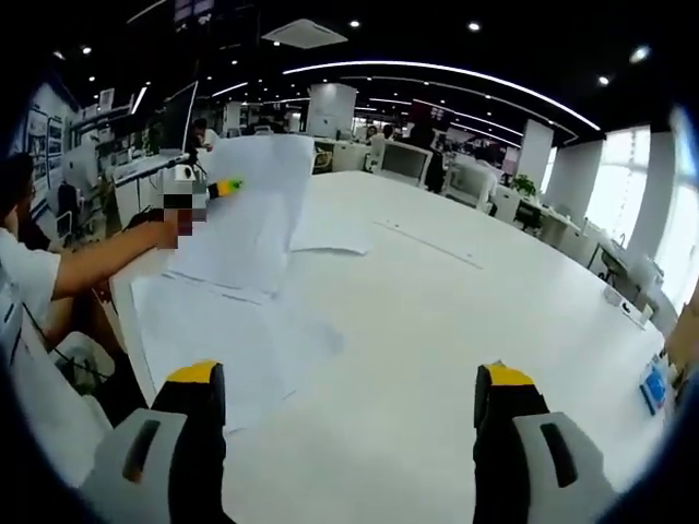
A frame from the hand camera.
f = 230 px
> Along the viewing direction, how far away is the surface at <535, 233>? In mm, please.
2962
> How much further from the camera does the surface at <399, 191> appear to be than the surface at <494, 345>? In mm, please.
654
> depth of the surface at <328, 408>
In mm, please.
184
> Can you estimate how far the surface at <476, 180> is from the surface at <494, 345>? In mm, please.
2295
> Is it more than 2700 millimeters from the camera to the surface at <476, 180>?
No.
> Checking: how far is the surface at <328, 408> from the surface at <535, 233>? In mm, please.
4290
> Find the depth of the surface at <265, 335>. In mm, please.
244
